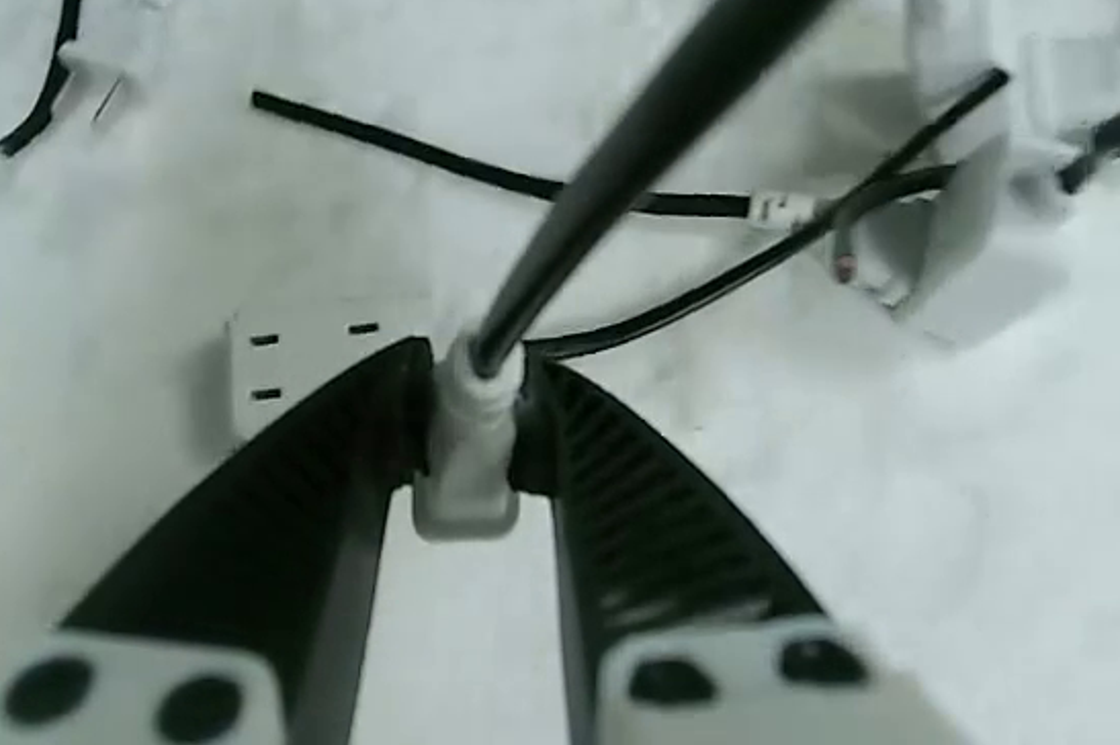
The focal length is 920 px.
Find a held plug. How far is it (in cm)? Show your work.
Location: (461, 471)
Edges: (429, 438), (515, 441)
Span in pixels = √((515 − 429)² + (441 − 438)²) = 86 px
Physical span ≈ 1.2 cm
Distance from the camera = focal length × physical span / span in pixels = 920 × 1.2 / 86 = 12.8 cm
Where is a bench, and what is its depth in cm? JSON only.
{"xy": [9, 586], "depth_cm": 20.3}
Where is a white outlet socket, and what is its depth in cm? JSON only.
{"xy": [297, 359], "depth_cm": 22.0}
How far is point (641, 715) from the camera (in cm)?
7.2
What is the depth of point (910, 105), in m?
0.239
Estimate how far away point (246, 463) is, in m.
0.107
